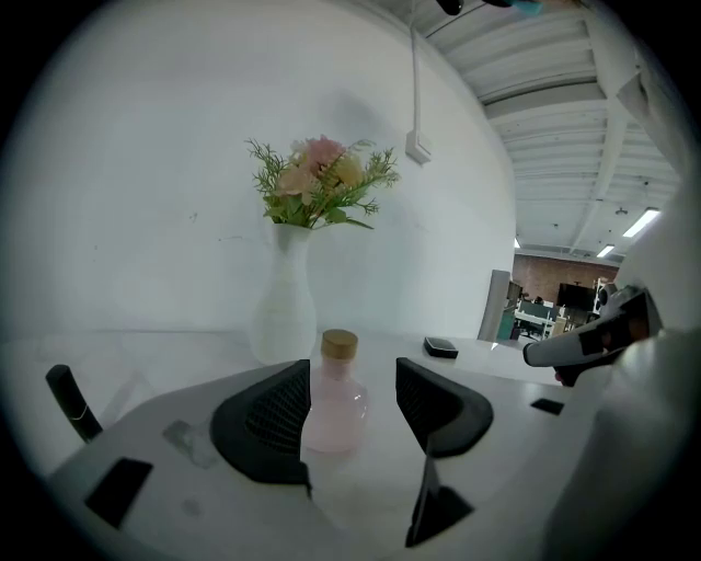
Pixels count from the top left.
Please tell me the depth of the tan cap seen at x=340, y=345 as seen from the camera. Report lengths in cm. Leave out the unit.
12.0
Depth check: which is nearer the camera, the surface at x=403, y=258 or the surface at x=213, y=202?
surface at x=213, y=202
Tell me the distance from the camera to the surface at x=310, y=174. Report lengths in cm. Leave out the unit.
15.3
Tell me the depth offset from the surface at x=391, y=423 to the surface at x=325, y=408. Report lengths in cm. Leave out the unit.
-2.8
